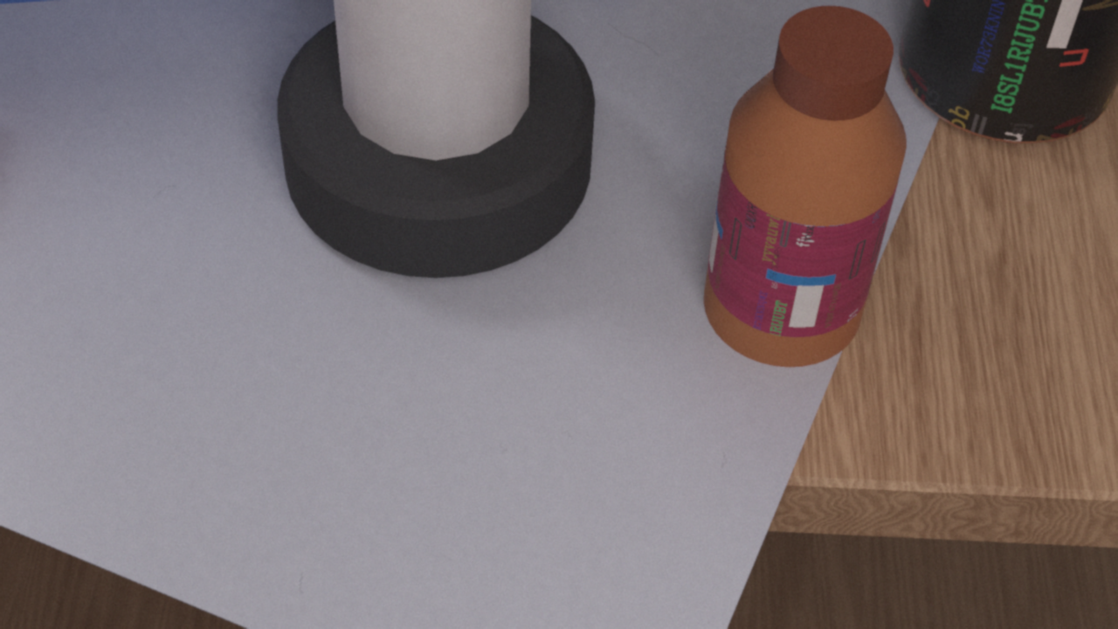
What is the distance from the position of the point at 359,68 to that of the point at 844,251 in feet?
0.49

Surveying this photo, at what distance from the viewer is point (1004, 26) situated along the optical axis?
553mm

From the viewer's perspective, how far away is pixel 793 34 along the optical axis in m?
0.47

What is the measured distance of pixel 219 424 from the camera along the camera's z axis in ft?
1.69

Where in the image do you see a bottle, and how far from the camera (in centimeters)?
(805,192), 47.4 centimeters

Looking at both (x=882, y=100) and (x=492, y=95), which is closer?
(x=882, y=100)

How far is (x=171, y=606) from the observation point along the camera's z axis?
137.3cm

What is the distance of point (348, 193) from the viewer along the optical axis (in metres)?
0.53

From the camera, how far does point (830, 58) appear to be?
460mm

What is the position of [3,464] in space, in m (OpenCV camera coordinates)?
(-0.158, 0.043, 0.504)

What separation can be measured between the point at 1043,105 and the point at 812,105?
0.478ft

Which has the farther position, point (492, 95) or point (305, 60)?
point (305, 60)

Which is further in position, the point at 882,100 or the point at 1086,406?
the point at 1086,406

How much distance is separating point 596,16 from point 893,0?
107mm

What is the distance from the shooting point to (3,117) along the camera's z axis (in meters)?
0.59

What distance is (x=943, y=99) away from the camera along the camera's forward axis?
588mm

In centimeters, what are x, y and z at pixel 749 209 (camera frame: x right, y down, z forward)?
(5.3, -2.9, 48.9)

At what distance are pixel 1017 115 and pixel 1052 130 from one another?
15mm
